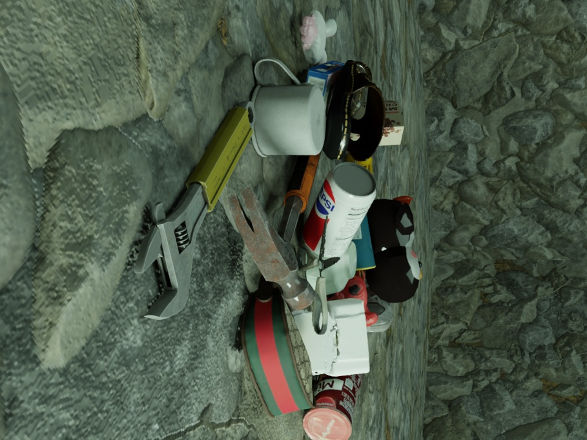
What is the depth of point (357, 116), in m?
0.782
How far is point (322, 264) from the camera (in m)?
0.748
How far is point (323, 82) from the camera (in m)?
0.861
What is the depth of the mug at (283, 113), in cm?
67.7
